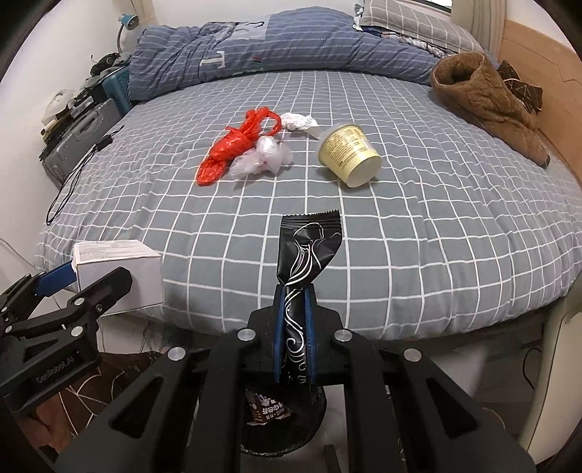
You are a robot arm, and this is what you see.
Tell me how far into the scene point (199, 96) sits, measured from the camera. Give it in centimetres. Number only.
67.9
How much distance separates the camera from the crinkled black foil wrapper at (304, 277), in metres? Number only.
0.110
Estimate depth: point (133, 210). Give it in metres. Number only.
0.335
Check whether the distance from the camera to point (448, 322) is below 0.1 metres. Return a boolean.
False
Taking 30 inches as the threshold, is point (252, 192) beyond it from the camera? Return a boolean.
False
